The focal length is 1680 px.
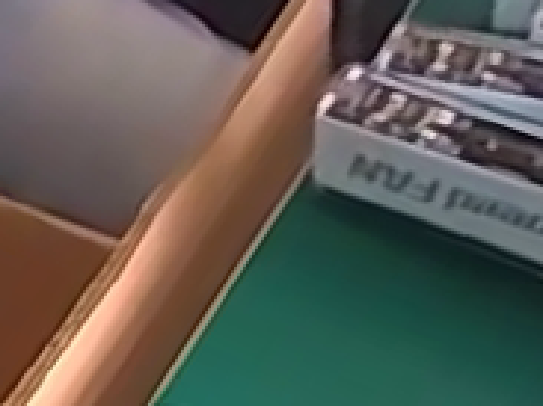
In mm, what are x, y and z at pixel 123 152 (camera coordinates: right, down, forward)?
(-71, -24, 798)

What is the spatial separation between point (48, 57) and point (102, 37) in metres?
0.028

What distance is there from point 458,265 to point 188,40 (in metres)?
0.360

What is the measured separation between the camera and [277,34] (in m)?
0.599

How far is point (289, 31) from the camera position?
60.1 cm

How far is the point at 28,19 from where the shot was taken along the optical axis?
80.2cm

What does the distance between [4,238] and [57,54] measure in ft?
0.315

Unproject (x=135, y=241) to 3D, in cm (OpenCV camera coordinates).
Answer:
(-4.1, 1.2, 50.4)

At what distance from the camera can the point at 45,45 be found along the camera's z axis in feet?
2.634

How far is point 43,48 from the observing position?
0.802 meters

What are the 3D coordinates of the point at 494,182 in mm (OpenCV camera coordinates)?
(64, -6, 481)

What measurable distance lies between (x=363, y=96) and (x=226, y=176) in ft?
0.176

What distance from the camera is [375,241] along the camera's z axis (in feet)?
1.677

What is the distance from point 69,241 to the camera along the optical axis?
0.766m

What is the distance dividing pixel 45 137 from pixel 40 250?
0.059 metres

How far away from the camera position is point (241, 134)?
1.802 ft

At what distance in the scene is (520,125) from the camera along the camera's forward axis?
501 mm
